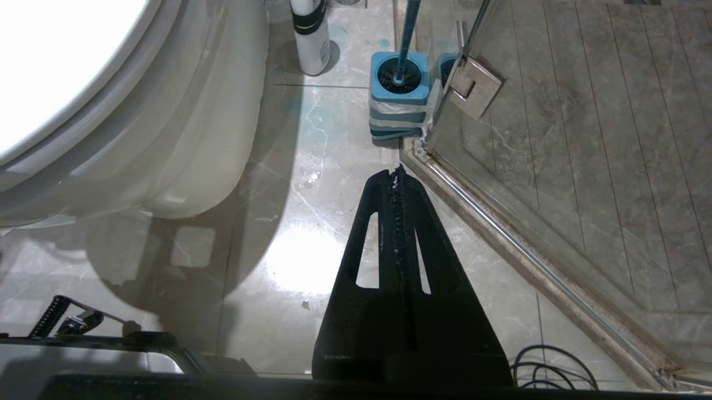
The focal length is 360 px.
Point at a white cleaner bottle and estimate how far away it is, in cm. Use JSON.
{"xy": [310, 35], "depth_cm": 70.1}
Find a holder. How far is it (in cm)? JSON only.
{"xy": [400, 83], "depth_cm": 62.8}
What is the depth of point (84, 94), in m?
0.270
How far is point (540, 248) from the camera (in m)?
0.630
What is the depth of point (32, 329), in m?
0.633
